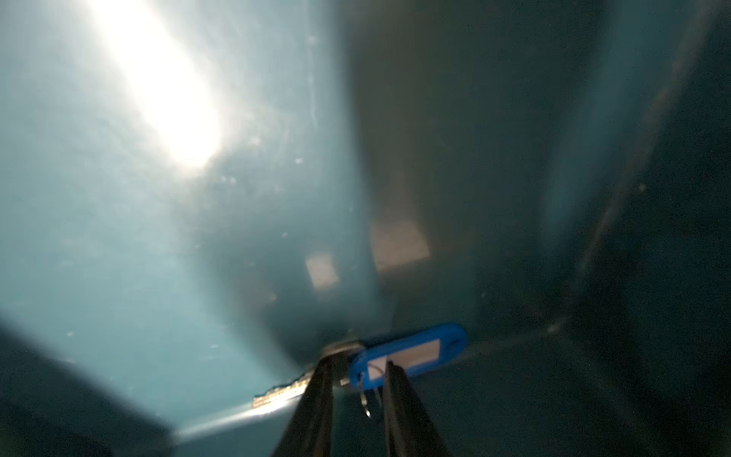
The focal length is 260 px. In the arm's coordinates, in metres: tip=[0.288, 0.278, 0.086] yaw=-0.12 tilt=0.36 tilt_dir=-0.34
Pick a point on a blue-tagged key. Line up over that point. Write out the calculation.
Blue-tagged key: at (415, 350)
Spot straight below the gripper: (359, 376)
Error right in the picture ≈ 0.022 m
Error up in the picture ≈ 0.006 m
Picture right, in the arm's axes = (cos(yaw), sin(yaw)) = (cos(-0.12), sin(-0.12)) = (0.993, -0.120)
Picture up, in the arm's axes = (-sin(yaw), cos(yaw)) = (0.120, 0.993)
Move = error right × picture right + error up × picture up = 0.022 × (0.993, -0.120) + 0.006 × (0.120, 0.993) = (0.023, 0.003) m
New position = tip + move = (0.288, 0.278) + (0.023, 0.003) = (0.311, 0.281) m
Length of the move = √(0.023² + 0.003²) = 0.023 m
Lined up before moving (within 0.02 m)? 0.023 ≥ 0.02, so no
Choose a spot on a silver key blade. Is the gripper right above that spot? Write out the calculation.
Silver key blade: at (279, 391)
Spot straight below the gripper: (359, 376)
Error right in the picture ≈ -0.030 m
Error up in the picture ≈ -0.013 m
Picture right, in the arm's axes = (cos(yaw), sin(yaw)) = (cos(-0.12), sin(-0.12)) = (0.993, -0.120)
Picture up, in the arm's axes = (-sin(yaw), cos(yaw)) = (0.120, 0.993)
Move = error right × picture right + error up × picture up = -0.030 × (0.993, -0.120) + (-0.013) × (0.120, 0.993) = (-0.031, -0.009) m
New position = tip + move = (0.288, 0.278) + (-0.031, -0.009) = (0.257, 0.269) m
Length of the move = √((-0.031)² + (-0.009)²) = 0.032 m
Lined up (within 0.02 m)? 0.032 ≥ 0.02, so no
